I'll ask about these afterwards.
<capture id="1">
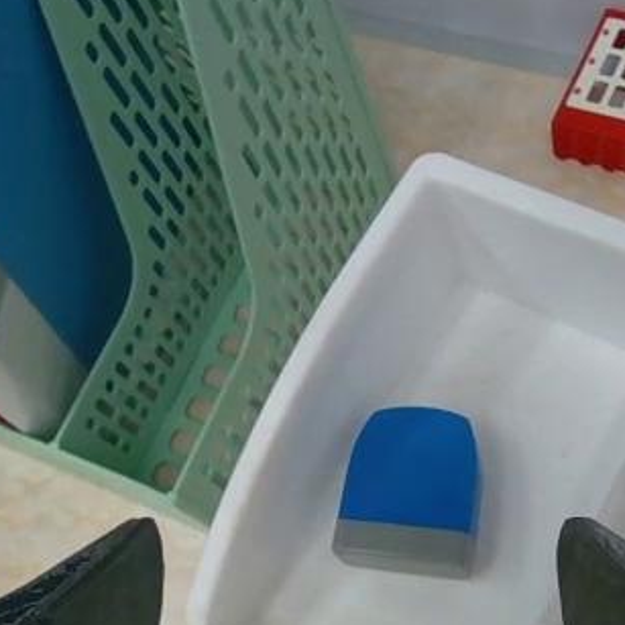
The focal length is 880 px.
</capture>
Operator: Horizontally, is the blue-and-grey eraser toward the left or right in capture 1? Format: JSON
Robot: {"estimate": "right"}
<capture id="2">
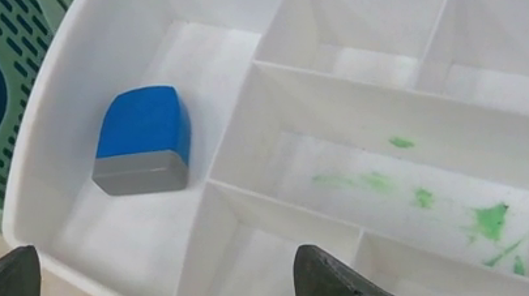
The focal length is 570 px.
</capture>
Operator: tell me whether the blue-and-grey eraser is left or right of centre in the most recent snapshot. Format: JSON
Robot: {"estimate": "left"}
